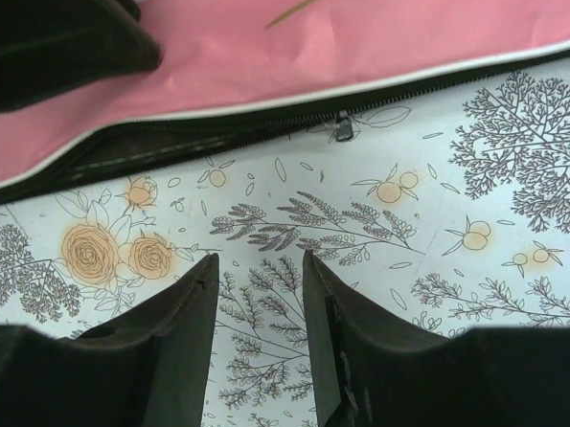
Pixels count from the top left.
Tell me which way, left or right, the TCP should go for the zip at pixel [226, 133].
left
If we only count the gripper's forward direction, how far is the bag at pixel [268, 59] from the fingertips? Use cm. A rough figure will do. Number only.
7
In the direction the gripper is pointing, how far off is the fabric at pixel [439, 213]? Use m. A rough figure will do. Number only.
0.04
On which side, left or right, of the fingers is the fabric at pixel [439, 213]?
right
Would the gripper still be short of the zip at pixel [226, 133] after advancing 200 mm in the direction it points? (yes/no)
no
